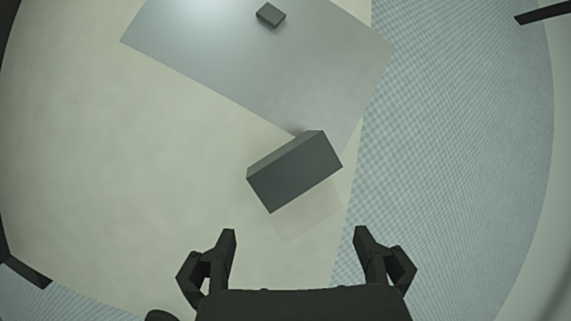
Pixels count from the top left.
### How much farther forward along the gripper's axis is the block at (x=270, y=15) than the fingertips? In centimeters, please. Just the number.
24.8

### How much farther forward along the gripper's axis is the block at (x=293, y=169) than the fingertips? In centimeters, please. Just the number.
13.3

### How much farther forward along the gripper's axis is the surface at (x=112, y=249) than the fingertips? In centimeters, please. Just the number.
13.1

